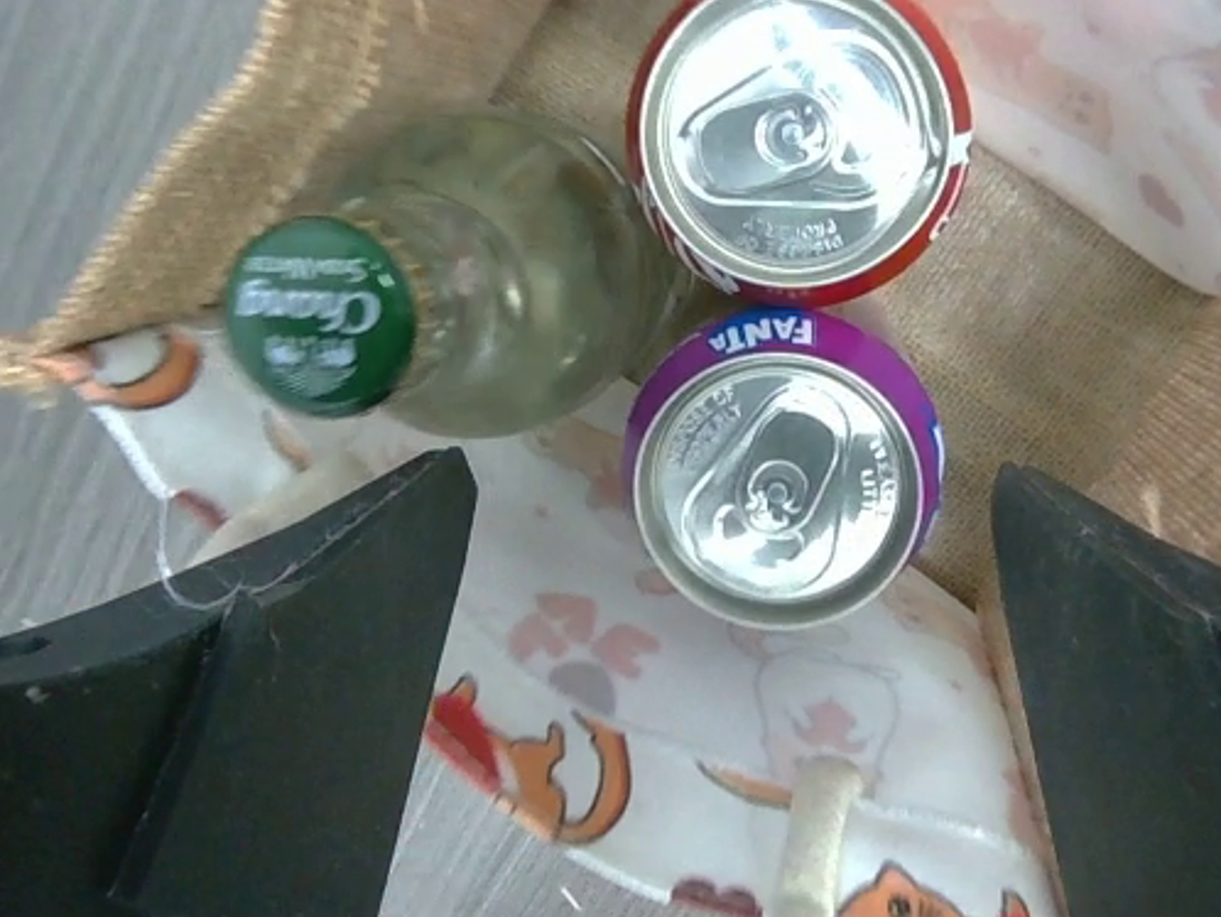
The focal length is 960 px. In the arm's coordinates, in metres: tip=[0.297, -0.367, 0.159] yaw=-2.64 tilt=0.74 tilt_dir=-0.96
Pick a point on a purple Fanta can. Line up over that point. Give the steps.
Purple Fanta can: pixel (785, 467)
Where the gripper would land: (743, 440)
Error right in the image ≈ 0.007 m
Error up in the image ≈ -0.005 m
Image right, in the arm's axes = (cos(yaw), sin(yaw)) = (cos(-2.64), sin(-2.64)) = (-0.877, -0.481)
Image up, in the arm's axes = (-sin(yaw), cos(yaw)) = (0.481, -0.877)
Move = error right · image right + error up · image up = 0.007 · (-0.877, -0.481) + (-0.005) · (0.481, -0.877) = (-0.009, 0.001) m
New position = tip + move = (0.297, -0.367) + (-0.009, 0.001) = (0.288, -0.366) m
Length of the move = √((-0.009)² + 0.001²) = 0.009 m
Lined up to begin with (within 0.02 m)? 0.009 < 0.02, so yes
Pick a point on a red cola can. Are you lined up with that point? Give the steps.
Red cola can: pixel (800, 131)
Where the gripper would land: (743, 440)
Error right in the image ≈ 0.008 m
Error up in the image ≈ 0.055 m
Image right, in the arm's axes = (cos(yaw), sin(yaw)) = (cos(-2.64), sin(-2.64)) = (-0.877, -0.481)
Image up, in the arm's axes = (-sin(yaw), cos(yaw)) = (0.481, -0.877)
Move = error right · image right + error up · image up = 0.008 · (-0.877, -0.481) + 0.055 · (0.481, -0.877) = (0.019, -0.052) m
New position = tip + move = (0.297, -0.367) + (0.019, -0.052) = (0.316, -0.419) m
Length of the move = √(0.019² + (-0.052)²) = 0.055 m
Lined up (within 0.02 m)? 0.055 ≥ 0.02, so no
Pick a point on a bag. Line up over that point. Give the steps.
Bag: pixel (1187, 418)
Where the gripper would land: (743, 440)
Error right in the image ≈ 0.096 m
Error up in the image ≈ -0.002 m
Image right, in the arm's axes = (cos(yaw), sin(yaw)) = (cos(-2.64), sin(-2.64)) = (-0.877, -0.481)
Image up, in the arm's axes = (-sin(yaw), cos(yaw)) = (0.481, -0.877)
Move = error right · image right + error up · image up = 0.096 · (-0.877, -0.481) + (-0.002) · (0.481, -0.877) = (-0.085, -0.044) m
New position = tip + move = (0.297, -0.367) + (-0.085, -0.044) = (0.212, -0.411) m
Length of the move = √((-0.085)² + (-0.044)²) = 0.096 m
Lined up to begin with (within 0.02 m)? 0.096 ≥ 0.02, so no
